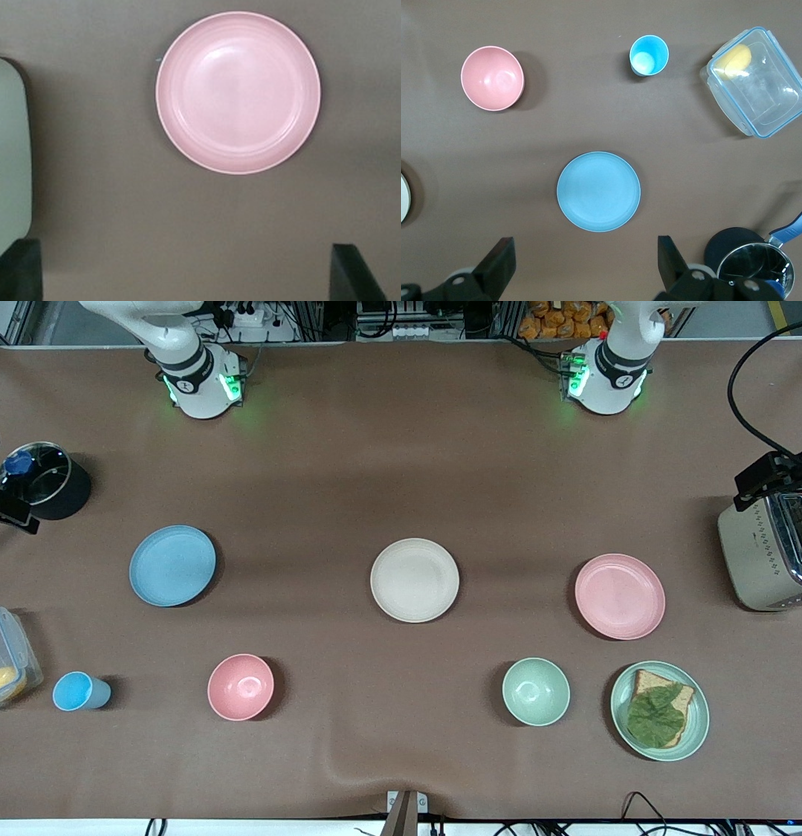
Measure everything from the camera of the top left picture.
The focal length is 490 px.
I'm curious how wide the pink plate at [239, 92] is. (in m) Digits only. 0.202
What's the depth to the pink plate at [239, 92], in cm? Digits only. 61.5
